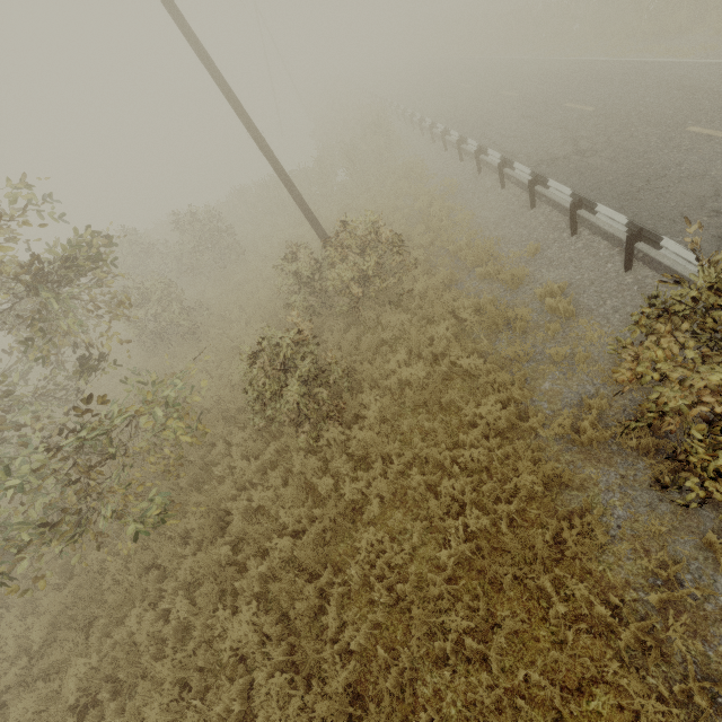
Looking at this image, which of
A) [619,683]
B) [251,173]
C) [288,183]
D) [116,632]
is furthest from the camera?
[251,173]

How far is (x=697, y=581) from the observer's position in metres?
4.08

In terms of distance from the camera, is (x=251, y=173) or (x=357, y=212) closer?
(x=357, y=212)

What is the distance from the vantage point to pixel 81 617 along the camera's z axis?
7.18m

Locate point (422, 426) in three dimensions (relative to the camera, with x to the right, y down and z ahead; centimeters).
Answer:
(122, 131, 719)

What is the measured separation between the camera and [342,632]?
17.5ft

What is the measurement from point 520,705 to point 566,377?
185 inches

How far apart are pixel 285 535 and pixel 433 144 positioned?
1862 centimetres

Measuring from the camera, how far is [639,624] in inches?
153

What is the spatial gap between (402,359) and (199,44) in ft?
27.0

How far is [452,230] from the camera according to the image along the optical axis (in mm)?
11539

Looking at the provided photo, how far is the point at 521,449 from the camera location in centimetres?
555

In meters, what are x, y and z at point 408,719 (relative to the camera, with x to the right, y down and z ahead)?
(0.58, 4.37, 4.40)

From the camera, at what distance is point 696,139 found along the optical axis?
9133 millimetres

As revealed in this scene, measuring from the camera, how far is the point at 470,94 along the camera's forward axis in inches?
806

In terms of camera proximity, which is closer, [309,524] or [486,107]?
[309,524]

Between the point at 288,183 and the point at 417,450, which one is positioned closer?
the point at 417,450

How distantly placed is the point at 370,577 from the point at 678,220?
30.4 ft

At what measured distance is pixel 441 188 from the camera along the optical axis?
46.1ft

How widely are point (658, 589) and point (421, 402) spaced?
4.04m

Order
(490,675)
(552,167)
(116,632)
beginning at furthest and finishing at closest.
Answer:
1. (552,167)
2. (116,632)
3. (490,675)

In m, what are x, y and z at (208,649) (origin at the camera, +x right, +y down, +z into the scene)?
(-2.48, 4.67, 5.85)
